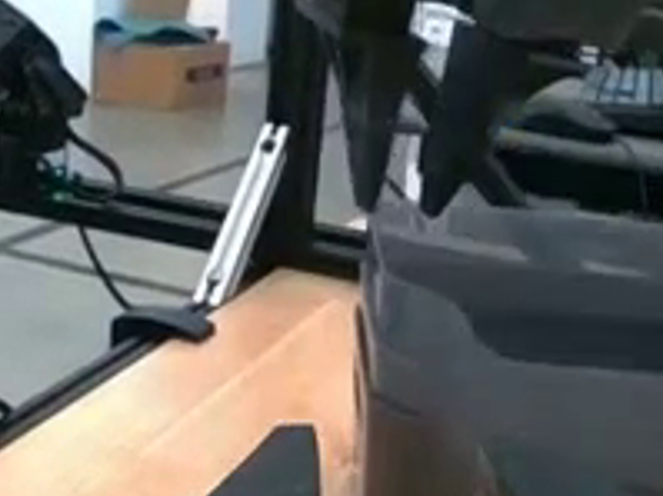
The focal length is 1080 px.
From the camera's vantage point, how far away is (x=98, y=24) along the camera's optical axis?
219.08 inches

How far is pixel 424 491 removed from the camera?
0.41 meters

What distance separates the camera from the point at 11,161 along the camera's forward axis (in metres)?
0.93

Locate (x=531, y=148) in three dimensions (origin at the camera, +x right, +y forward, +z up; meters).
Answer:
(0.210, 1.146, 0.105)

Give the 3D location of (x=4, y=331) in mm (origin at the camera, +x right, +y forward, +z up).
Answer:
(-885, 2897, -226)

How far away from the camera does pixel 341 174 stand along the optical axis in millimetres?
931

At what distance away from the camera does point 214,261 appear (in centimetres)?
76.5

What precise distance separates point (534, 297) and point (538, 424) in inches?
3.55

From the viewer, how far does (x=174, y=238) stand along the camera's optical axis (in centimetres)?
89.2

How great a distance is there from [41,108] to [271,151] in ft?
0.70

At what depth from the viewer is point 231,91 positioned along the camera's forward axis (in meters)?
5.56

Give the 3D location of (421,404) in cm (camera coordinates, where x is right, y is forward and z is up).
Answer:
(3.2, 39.2, -5.7)

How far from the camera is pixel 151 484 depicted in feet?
1.62

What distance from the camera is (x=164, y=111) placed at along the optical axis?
5.33 m
